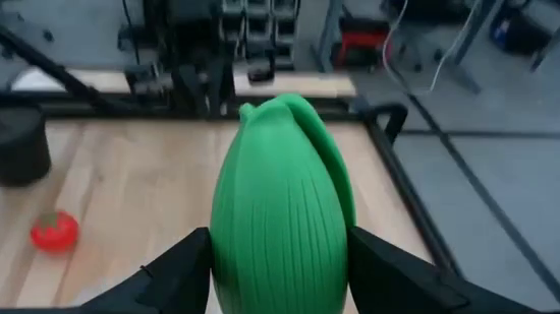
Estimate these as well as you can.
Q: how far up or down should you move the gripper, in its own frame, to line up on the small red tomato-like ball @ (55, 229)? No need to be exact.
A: down 14 cm
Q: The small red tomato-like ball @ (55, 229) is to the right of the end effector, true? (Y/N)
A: N
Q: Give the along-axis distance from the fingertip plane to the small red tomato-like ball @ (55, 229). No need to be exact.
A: 26 cm
